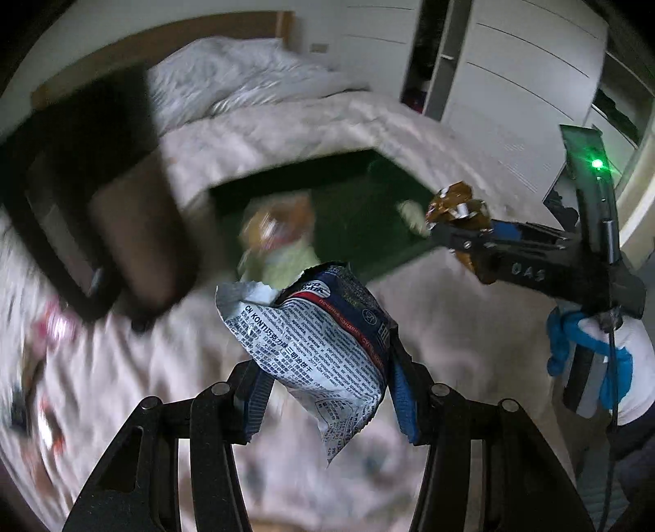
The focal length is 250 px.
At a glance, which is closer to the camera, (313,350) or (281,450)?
(313,350)

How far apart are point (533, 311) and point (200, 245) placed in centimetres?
46.0

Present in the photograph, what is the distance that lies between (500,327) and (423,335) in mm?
115

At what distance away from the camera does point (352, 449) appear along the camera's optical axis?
0.164 metres

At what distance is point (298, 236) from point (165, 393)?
19.2 centimetres

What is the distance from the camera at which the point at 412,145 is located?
502mm

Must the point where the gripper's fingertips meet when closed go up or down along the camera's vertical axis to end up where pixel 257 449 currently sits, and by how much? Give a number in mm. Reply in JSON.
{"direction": "down", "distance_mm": 101}

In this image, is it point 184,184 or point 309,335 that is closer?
point 309,335

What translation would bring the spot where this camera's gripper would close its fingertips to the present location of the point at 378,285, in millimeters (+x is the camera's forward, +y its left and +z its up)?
(133, -52, 25)

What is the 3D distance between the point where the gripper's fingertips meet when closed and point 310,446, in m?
0.104

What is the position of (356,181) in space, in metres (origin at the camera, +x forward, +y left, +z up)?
(0.385, -0.045, 0.153)

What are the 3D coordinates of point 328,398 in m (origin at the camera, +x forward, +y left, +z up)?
(0.091, 0.000, -0.048)

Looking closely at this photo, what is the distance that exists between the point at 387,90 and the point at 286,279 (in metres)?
1.847

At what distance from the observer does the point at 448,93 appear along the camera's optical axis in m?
1.145

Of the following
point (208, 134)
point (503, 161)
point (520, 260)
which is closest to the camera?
point (520, 260)

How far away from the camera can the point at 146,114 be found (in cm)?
12.4

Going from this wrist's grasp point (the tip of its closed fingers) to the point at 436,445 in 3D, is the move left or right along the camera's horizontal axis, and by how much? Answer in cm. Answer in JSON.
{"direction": "right", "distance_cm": 2.9}

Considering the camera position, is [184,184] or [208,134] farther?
[208,134]

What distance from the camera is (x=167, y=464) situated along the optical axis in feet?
0.152

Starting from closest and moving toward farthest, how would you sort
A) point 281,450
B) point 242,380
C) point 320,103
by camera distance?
point 242,380 < point 281,450 < point 320,103

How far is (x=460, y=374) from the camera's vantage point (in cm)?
21.1

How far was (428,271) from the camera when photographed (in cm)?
28.4

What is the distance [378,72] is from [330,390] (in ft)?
6.639

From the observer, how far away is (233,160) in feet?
1.283

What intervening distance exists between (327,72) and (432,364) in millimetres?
1174

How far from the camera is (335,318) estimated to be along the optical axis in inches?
3.59

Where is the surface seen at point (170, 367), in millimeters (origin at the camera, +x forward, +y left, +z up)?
(181, 140, -81)
